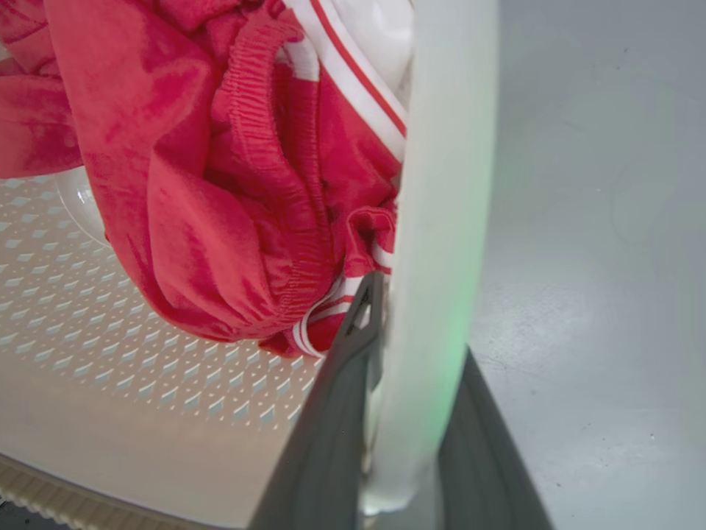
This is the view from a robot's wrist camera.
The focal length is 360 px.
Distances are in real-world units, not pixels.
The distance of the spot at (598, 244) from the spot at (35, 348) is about twelve inches.
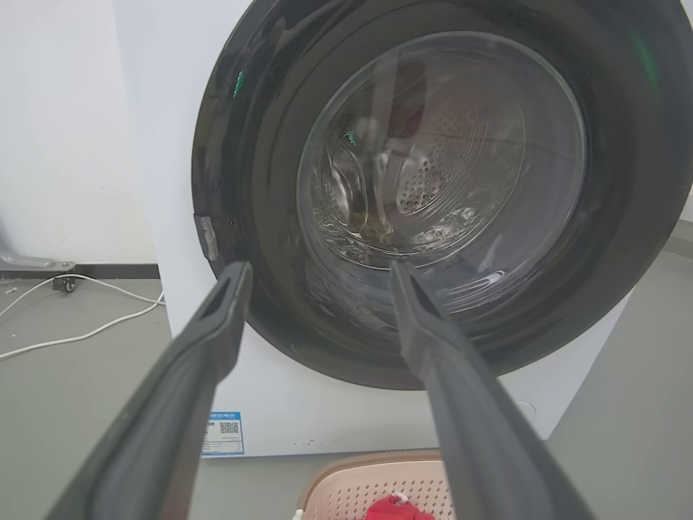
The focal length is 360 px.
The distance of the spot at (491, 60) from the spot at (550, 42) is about two inches.
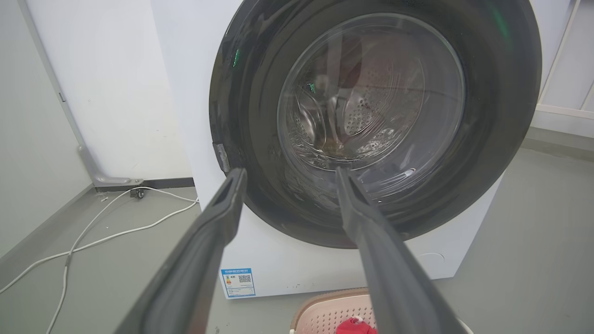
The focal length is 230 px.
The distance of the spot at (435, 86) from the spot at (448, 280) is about twenty-two inches.
